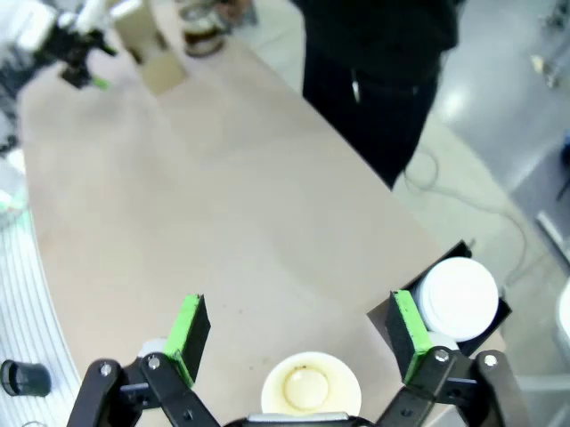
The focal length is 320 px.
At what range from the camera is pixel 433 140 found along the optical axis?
66.31 inches

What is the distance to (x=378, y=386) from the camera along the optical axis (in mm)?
401

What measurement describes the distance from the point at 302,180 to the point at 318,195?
0.039 meters

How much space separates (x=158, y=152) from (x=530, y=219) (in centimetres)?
184.1

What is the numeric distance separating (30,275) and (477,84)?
2658 millimetres

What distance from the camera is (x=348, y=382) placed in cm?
26.9

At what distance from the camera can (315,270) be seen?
47.7cm

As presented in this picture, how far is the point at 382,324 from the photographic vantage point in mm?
430

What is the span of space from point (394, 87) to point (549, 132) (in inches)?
84.34

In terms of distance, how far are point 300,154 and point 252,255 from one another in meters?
0.200

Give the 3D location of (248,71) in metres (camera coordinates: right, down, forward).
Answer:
(-0.081, -0.327, 0.659)

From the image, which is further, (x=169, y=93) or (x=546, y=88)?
(x=546, y=88)

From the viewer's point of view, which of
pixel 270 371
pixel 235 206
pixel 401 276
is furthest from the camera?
pixel 235 206

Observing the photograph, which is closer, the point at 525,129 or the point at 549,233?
the point at 549,233

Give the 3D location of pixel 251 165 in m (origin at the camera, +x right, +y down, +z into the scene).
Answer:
(-0.058, -0.097, 0.557)

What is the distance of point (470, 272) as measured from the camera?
310 millimetres

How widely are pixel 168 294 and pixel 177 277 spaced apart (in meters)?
0.031

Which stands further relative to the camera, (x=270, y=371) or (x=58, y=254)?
(x=58, y=254)

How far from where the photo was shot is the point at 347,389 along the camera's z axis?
26.6 cm

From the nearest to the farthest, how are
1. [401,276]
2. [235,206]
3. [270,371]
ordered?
[270,371] → [401,276] → [235,206]

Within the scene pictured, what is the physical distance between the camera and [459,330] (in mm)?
286

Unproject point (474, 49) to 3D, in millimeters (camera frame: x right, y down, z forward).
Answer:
(1576, -1428, 2109)

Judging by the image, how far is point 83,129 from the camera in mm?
618
